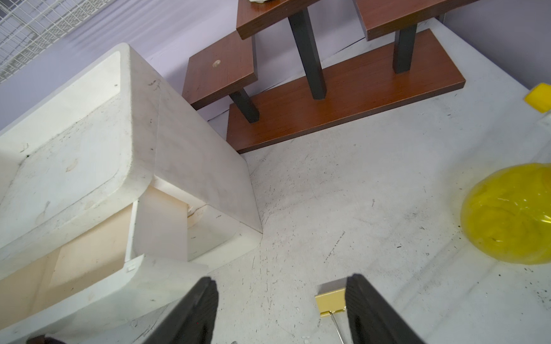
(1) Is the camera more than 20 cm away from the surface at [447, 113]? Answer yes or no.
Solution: Yes
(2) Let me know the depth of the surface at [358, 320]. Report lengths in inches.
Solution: Approximately 3.3 in.
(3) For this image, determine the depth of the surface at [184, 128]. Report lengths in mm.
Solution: I'd say 290 mm.
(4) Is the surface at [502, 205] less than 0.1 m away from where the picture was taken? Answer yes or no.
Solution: No
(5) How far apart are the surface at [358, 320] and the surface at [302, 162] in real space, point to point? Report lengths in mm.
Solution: 345 mm
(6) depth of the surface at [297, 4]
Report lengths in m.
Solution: 0.243 m.
